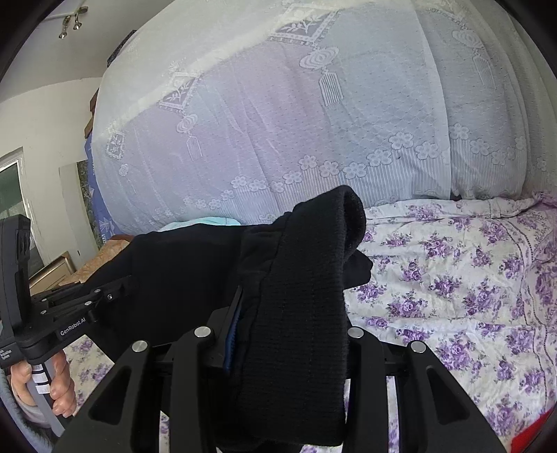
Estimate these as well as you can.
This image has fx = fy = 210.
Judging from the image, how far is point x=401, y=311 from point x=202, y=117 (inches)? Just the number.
27.6
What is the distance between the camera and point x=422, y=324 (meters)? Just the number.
0.278
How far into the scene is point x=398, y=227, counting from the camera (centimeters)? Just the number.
39.2
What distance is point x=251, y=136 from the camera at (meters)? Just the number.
0.520
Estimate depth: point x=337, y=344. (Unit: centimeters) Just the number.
6.5
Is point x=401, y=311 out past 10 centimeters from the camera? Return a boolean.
True
